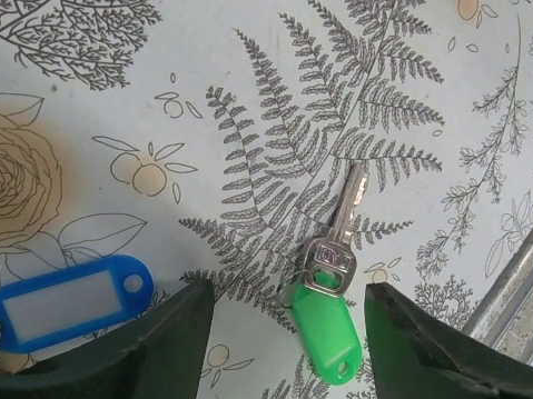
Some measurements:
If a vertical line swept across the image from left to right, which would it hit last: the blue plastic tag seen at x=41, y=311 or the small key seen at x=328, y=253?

the small key

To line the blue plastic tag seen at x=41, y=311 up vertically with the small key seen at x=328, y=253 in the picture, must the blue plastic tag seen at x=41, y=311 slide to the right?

yes

